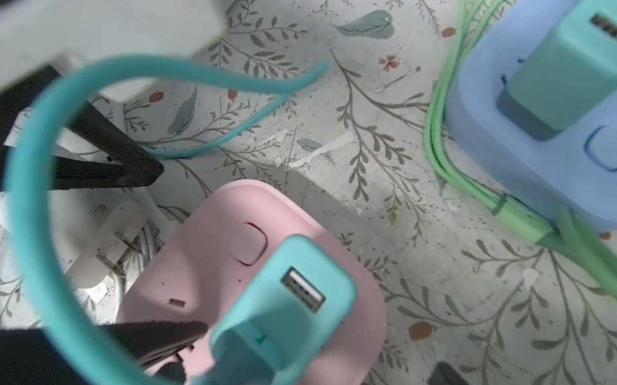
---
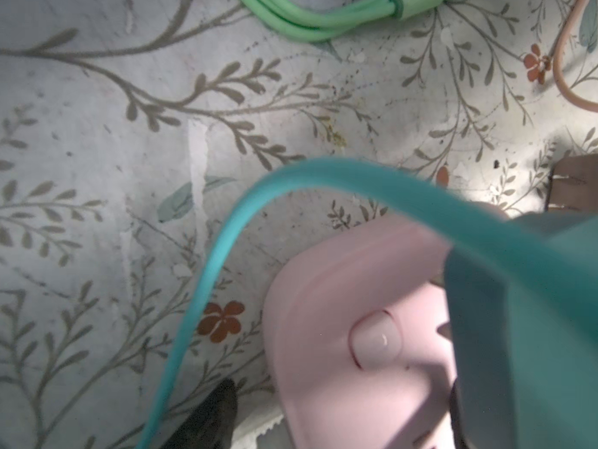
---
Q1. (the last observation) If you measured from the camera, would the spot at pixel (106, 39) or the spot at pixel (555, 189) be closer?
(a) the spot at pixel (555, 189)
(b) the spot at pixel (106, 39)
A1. b

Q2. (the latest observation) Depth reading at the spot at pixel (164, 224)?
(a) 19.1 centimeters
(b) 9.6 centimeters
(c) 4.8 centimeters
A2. b

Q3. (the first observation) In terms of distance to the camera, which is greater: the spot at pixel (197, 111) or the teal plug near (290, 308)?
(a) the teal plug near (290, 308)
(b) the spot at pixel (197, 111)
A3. b

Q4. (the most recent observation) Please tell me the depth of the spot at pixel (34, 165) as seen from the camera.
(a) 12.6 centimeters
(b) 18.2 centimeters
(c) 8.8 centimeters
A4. c

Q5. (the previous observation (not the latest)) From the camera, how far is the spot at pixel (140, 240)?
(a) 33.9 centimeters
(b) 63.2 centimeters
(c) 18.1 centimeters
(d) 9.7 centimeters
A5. c

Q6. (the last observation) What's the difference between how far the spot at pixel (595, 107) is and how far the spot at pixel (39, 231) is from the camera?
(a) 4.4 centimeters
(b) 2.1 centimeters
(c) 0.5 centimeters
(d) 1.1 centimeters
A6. a

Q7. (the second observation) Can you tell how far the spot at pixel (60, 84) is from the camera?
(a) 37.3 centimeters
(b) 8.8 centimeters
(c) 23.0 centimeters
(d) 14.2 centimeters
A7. b

